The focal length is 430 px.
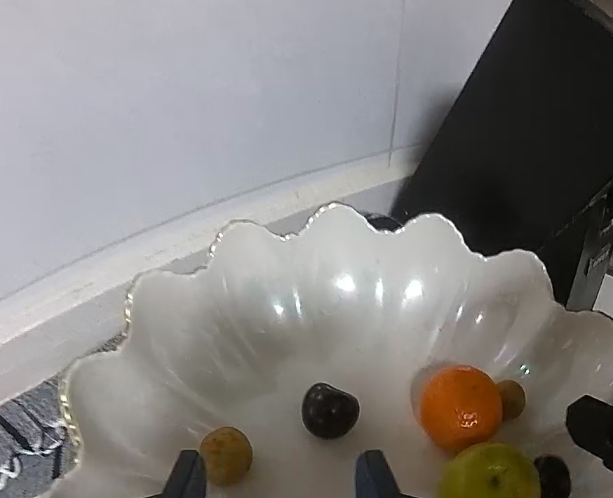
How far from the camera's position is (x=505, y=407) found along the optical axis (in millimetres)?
205

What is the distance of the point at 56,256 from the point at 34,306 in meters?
0.034

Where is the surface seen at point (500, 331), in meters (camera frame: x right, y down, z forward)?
(0.117, 0.044, 0.237)

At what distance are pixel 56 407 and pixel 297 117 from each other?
0.795ft

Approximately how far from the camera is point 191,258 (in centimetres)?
27.4

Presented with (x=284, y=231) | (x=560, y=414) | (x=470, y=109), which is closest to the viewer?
(x=560, y=414)

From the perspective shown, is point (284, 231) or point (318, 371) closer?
point (318, 371)

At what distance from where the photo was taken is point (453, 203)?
0.293 meters

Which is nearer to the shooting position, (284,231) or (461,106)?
(461,106)

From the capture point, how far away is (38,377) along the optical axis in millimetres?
229

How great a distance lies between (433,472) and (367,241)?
0.455ft

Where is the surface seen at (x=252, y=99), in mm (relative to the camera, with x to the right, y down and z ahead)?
(-32, -96, 262)

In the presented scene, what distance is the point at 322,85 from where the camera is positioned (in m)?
0.287

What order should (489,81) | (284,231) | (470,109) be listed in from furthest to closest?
(284,231) > (470,109) > (489,81)

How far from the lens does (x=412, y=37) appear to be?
1.005 feet

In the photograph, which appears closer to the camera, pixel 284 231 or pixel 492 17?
pixel 284 231

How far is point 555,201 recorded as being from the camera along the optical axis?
0.223 meters

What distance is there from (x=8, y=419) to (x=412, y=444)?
24.2 cm

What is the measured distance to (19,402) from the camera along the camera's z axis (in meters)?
0.212

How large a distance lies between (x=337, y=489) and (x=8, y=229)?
0.747 feet

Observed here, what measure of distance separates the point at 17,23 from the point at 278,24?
5.84 inches

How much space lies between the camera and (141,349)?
0.195m

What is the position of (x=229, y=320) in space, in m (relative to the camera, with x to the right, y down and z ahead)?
(-0.042, 0.039, 0.232)
